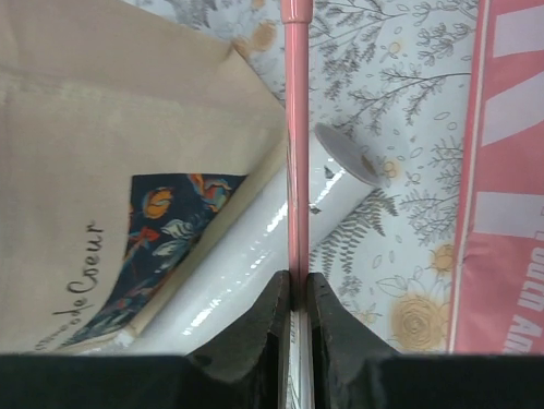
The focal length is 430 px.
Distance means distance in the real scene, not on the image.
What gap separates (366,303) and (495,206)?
0.416 ft

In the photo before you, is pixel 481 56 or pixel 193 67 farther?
pixel 193 67

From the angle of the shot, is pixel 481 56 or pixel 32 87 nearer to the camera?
pixel 32 87

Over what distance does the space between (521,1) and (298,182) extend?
0.23 meters

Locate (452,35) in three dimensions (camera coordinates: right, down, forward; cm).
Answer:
(13.2, -12.3, 30.8)

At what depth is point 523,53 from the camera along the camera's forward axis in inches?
10.27

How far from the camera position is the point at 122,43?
1.092 ft

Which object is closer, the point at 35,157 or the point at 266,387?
the point at 266,387

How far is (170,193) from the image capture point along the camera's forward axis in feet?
1.07

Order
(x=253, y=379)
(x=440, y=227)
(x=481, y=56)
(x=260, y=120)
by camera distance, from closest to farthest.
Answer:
1. (x=253, y=379)
2. (x=481, y=56)
3. (x=440, y=227)
4. (x=260, y=120)

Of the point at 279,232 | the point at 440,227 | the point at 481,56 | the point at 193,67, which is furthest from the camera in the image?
the point at 193,67

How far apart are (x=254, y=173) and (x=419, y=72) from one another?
16.0 centimetres

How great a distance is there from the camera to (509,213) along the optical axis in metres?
0.27

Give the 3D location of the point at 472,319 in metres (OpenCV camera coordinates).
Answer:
(0.135, 0.077, 0.273)

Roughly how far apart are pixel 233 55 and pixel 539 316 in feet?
1.16

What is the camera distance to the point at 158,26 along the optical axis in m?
0.36

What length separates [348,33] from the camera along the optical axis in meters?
0.36

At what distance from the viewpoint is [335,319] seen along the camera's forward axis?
0.10 m

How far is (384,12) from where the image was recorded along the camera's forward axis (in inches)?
13.55

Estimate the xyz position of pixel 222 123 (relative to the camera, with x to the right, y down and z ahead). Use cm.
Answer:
(-3.6, -6.0, 32.8)

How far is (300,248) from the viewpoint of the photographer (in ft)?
0.48

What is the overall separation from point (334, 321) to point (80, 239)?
0.720ft
